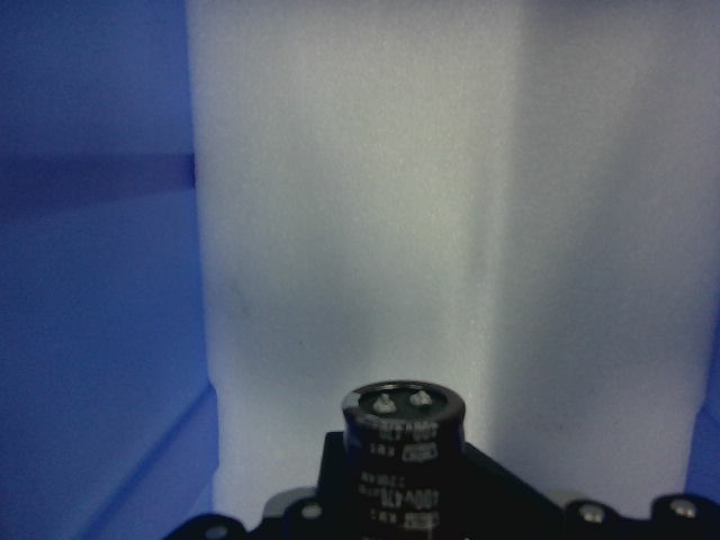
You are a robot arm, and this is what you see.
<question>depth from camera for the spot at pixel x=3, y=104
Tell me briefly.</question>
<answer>The distance from the camera to the spot at pixel x=3, y=104 is 4.1 in.</answer>
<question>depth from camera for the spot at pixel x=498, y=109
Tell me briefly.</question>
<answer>The distance from the camera to the spot at pixel x=498, y=109 is 6.8 in.</answer>
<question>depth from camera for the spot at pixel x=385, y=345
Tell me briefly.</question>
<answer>The distance from the camera to the spot at pixel x=385, y=345 is 7.7 in.</answer>
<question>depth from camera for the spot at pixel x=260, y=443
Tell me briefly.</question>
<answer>The distance from the camera to the spot at pixel x=260, y=443 is 8.1 in.</answer>
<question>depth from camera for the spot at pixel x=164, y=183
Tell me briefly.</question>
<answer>The distance from the camera to the spot at pixel x=164, y=183 is 6.6 in.</answer>
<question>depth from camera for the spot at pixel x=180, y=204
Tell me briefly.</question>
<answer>The distance from the camera to the spot at pixel x=180, y=204 is 7.0 in.</answer>
